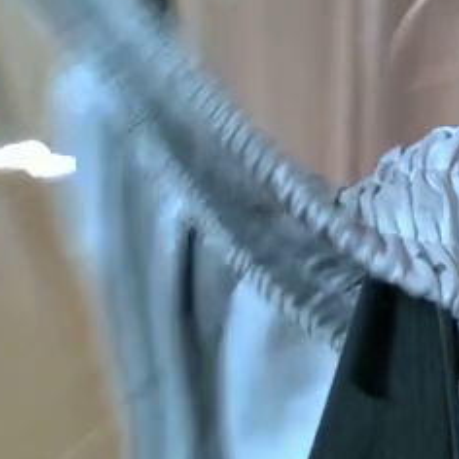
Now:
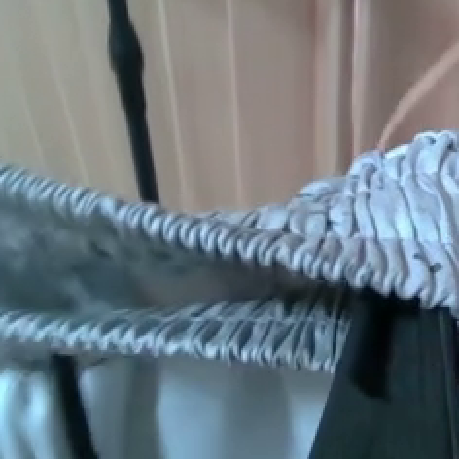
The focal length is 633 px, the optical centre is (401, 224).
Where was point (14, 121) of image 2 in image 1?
[43, 70]
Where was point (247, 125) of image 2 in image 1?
[267, 66]
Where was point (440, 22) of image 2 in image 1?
out of view
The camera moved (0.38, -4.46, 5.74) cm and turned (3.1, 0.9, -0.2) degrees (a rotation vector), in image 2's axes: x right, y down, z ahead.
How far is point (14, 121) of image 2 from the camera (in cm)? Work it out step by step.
In image 1: (43, 70)
Lens distortion: small
Without the rotation = (43, 70) rotated by (-3.1, -0.9, 0.2) degrees = (35, 103)
Shift in x = 35 − 14 = 21 px
Pixels from centre = 35 − 401 = -366 px
Depth = (focal length × move right − pixels from centre × move ahead) ÷ shift = (633 × 0.38 − (-366) × 5.74) ÷ 21 = (240.54 − (-2100.84)) ÷ 21 = 2341.38 ÷ 21 = 111.5 cm
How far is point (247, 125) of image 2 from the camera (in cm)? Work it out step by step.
In image 1: (267, 66)
Lens distortion: small
Without the rotation = (267, 66) rotated by (-3.1, -0.9, 0.2) degrees = (259, 101)
Shift in y = 101 − 125 = -24 px
Pixels from centre = 101 − 224 = -123 px
Depth = (focal length × move down − pixels from centre × move ahead) ÷ shift = (633 × (-4.46) − (-123) × 5.74) ÷ (-24) = (-2823.18 − (-706.02)) ÷ (-24) = -2117.16 ÷ (-24) = 88.2 cm
